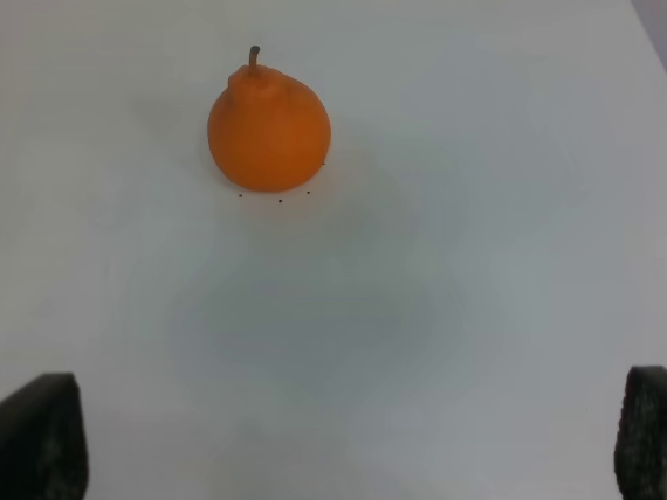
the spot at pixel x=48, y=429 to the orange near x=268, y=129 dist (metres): 0.378
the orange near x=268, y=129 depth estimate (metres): 0.464
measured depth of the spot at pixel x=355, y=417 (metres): 0.393
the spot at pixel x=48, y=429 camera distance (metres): 0.101
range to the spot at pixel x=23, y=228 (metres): 0.482
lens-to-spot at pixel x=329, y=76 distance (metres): 0.588
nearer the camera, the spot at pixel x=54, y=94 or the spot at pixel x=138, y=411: spot at pixel x=138, y=411
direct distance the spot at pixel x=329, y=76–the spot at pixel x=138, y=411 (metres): 0.319
